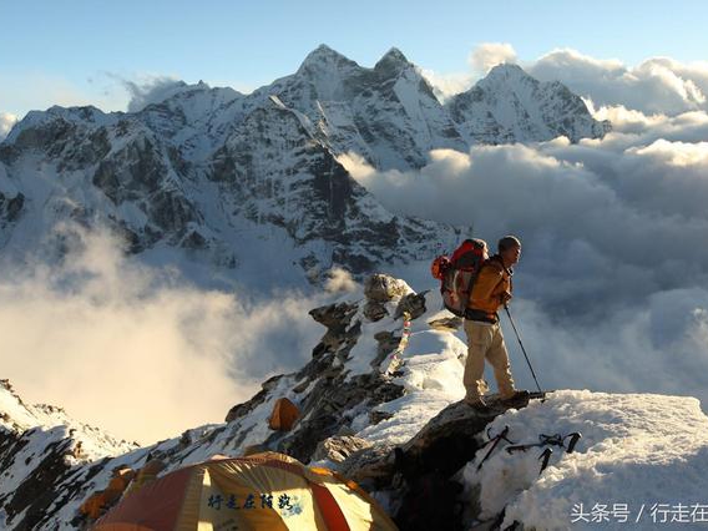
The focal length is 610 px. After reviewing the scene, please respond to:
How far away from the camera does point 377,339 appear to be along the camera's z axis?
120 feet

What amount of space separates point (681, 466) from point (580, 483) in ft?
4.20

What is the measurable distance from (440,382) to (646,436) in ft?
59.8

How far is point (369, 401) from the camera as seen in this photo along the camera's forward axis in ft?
87.1

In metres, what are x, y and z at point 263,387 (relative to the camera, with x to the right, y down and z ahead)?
(-7.15, 9.66, 48.43)

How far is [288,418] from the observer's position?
116 feet

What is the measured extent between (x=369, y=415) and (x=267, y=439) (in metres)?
14.1

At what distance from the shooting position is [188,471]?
10351mm

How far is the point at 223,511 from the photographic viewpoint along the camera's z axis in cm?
981

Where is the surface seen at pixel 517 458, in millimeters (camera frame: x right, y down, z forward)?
(2744, 3226, 10149)

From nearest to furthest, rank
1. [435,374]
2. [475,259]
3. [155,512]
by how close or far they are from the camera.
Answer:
[155,512], [475,259], [435,374]

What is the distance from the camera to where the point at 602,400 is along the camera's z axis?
448 inches

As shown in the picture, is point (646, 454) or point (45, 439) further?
point (45, 439)

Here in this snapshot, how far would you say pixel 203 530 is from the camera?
9.44m

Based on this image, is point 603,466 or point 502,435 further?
point 502,435

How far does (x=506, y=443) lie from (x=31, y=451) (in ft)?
209

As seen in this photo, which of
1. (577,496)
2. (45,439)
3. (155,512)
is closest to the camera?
(577,496)

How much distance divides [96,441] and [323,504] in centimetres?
6579

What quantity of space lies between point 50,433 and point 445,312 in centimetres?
4692

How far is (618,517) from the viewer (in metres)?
7.25

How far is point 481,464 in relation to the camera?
35.1ft

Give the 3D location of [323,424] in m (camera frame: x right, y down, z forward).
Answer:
(-1.32, 6.93, 26.54)

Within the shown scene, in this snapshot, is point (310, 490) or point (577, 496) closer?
point (577, 496)
